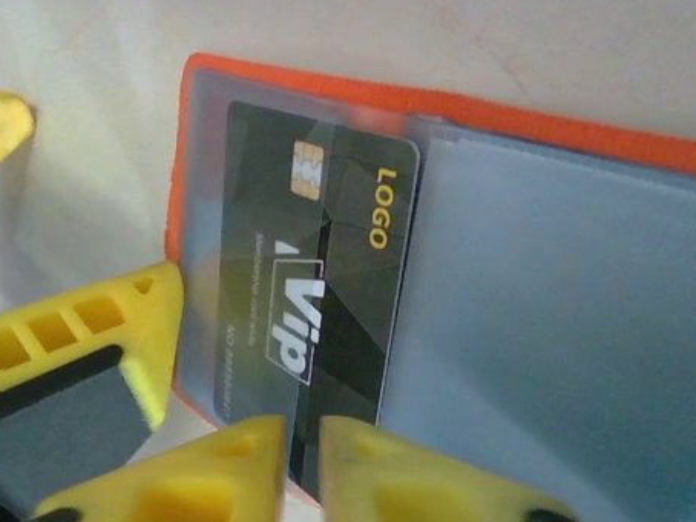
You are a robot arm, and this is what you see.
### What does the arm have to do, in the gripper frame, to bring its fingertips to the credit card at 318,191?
right by 3 mm, then up by 20 mm, then forward by 53 mm

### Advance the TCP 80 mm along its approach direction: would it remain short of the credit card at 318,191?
no

